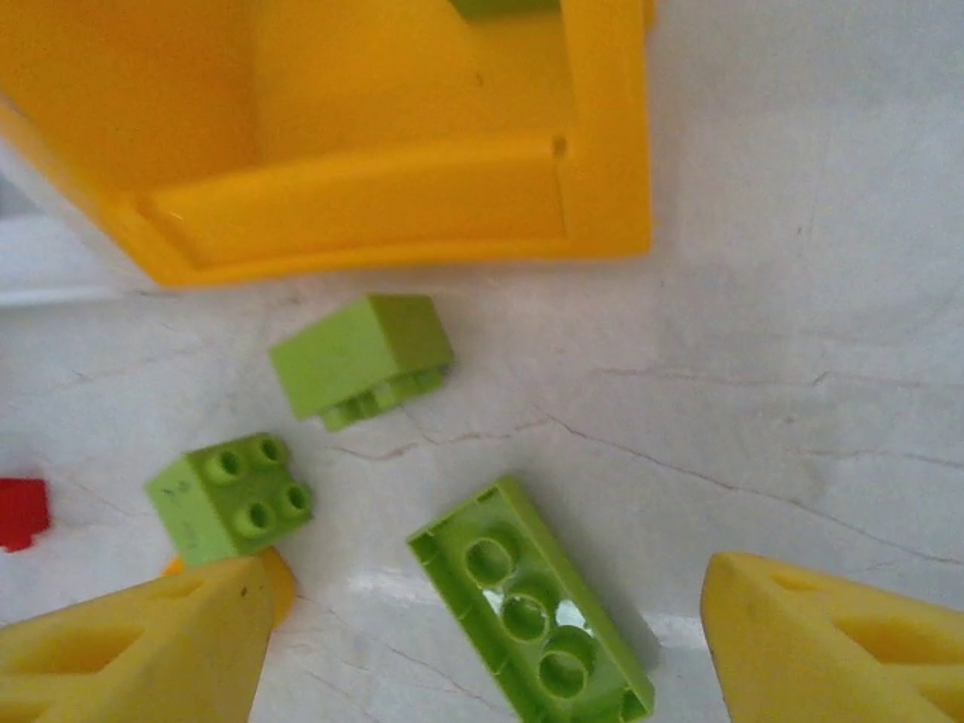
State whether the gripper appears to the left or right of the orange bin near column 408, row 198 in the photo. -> right
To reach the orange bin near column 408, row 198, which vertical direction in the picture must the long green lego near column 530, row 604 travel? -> up
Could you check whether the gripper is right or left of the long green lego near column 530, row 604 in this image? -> left
